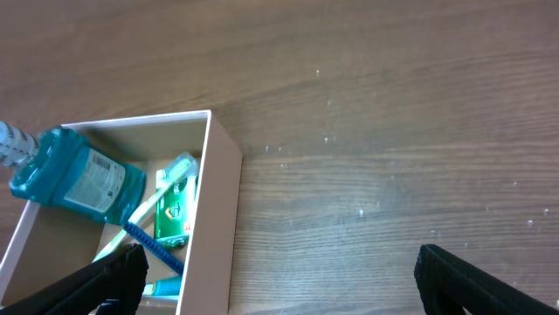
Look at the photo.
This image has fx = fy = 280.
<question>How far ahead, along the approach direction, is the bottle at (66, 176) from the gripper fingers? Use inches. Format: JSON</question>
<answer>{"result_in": 6.8}</answer>
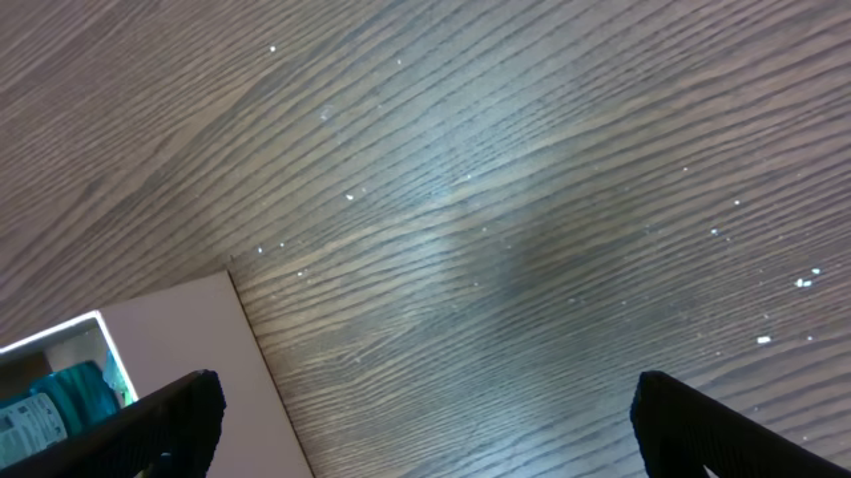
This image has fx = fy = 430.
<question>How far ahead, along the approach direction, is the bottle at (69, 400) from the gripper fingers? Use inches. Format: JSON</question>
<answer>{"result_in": 6.2}</answer>
